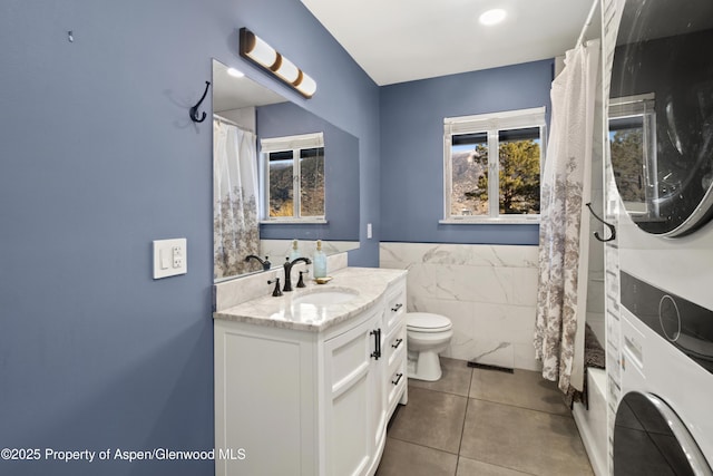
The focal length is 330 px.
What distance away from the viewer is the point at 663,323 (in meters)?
0.70

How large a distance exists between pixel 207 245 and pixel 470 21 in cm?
211

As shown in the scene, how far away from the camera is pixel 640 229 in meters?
0.82

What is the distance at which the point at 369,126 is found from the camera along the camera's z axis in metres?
2.96

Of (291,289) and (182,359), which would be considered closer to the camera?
(182,359)

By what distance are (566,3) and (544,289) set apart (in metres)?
1.75

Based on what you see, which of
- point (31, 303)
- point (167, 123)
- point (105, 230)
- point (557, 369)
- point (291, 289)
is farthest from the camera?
point (557, 369)

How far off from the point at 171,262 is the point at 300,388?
0.63 metres

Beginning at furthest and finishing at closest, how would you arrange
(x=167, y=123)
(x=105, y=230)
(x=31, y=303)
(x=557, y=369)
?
(x=557, y=369)
(x=167, y=123)
(x=105, y=230)
(x=31, y=303)

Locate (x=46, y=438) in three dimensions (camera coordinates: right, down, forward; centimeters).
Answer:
(-79, 51, 85)

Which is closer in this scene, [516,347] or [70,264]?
[70,264]

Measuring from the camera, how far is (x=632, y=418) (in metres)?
0.81

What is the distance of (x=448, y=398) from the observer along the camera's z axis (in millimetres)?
2299

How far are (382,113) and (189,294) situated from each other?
8.36 ft

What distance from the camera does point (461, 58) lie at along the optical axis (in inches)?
103

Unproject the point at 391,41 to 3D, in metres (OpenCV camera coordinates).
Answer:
(0.25, -1.40, 2.37)

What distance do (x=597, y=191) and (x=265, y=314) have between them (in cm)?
207

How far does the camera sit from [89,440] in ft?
3.07

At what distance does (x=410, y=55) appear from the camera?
2557 mm

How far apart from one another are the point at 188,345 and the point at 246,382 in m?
0.26

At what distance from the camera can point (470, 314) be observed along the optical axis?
2875 mm

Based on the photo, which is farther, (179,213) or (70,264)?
(179,213)

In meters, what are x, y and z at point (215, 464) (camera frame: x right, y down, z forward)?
(-0.56, 0.90, 1.32)
